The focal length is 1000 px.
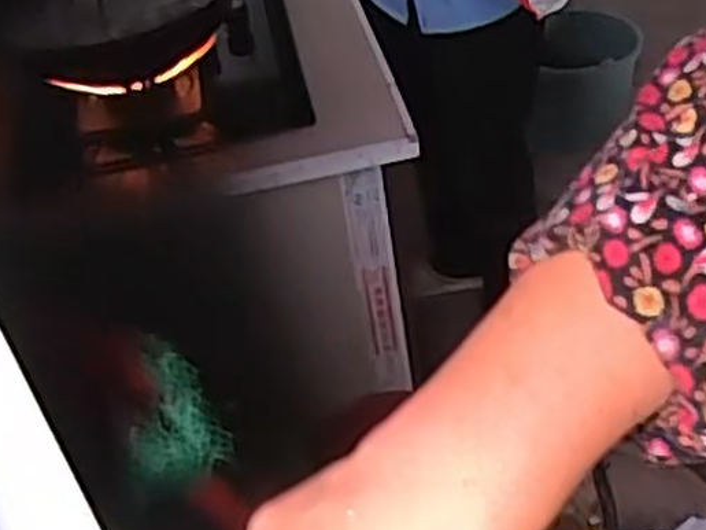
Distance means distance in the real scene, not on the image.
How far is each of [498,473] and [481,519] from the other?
1.4 centimetres

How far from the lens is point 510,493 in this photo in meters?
0.284

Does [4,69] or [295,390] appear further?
[295,390]

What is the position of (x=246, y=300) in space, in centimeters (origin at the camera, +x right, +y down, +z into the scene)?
(-14.4, 4.7, 136.8)

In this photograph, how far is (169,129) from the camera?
1331 millimetres

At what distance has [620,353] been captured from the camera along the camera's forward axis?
289mm

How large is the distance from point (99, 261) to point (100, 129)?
0.549ft

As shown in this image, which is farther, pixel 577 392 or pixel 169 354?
pixel 169 354

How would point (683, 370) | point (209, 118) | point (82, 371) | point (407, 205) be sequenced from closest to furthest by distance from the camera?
1. point (683, 370)
2. point (82, 371)
3. point (209, 118)
4. point (407, 205)

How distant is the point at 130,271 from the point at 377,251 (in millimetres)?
328

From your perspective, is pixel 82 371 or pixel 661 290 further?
pixel 82 371

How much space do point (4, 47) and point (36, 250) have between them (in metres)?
0.249

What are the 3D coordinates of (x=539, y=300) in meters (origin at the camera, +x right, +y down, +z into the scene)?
(0.058, 0.011, 0.307)

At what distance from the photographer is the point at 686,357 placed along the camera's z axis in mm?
279

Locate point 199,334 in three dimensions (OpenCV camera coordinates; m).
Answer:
(-0.207, 0.093, 1.372)

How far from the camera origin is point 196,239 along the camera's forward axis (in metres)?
1.318

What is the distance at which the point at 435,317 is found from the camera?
202.5 cm

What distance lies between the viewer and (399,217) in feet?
5.976

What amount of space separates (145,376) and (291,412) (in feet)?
2.914

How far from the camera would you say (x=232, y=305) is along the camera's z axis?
136.9cm

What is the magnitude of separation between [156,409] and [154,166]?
29.40 inches

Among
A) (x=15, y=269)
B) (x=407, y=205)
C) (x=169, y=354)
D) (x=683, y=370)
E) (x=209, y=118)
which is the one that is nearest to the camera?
(x=683, y=370)

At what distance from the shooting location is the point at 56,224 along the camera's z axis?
1252mm
